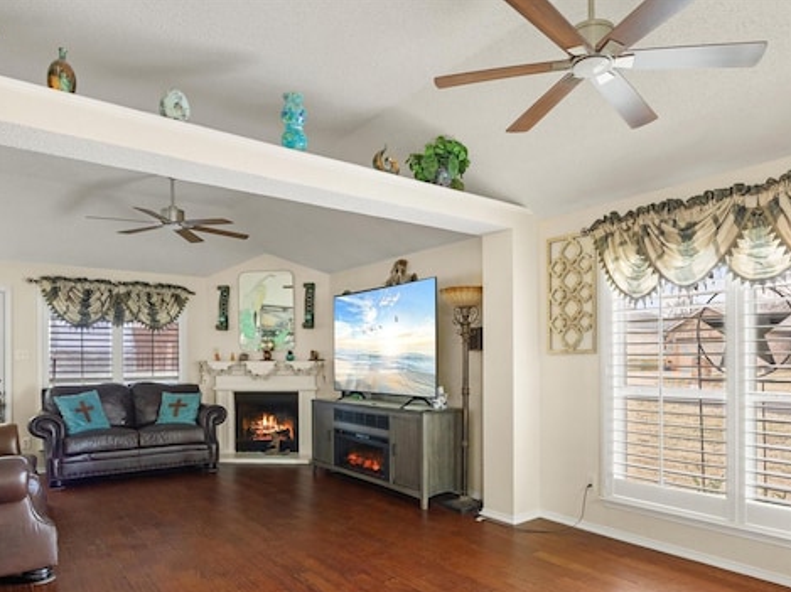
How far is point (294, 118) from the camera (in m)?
3.14
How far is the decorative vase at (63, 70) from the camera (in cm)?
244.1
